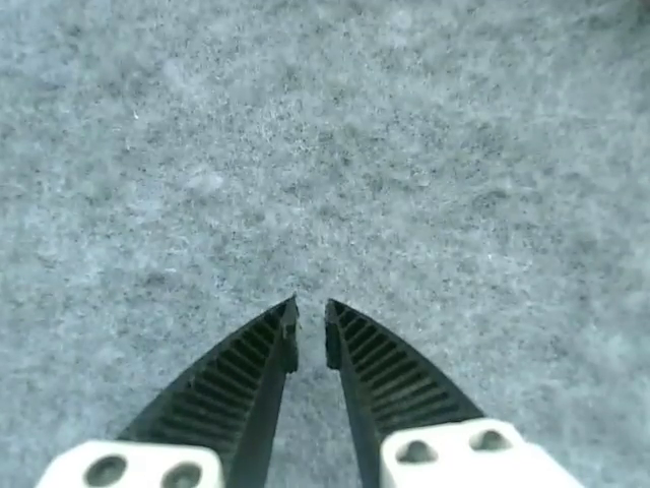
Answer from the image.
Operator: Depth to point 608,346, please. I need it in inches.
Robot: 5.0 inches or so.
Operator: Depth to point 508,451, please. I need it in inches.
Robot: 2.9 inches or so.
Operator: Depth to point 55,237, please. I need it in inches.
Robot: 5.6 inches or so.
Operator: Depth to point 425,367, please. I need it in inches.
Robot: 3.9 inches or so.
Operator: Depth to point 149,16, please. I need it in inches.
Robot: 5.6 inches or so.
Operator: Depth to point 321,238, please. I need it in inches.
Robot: 5.3 inches or so.
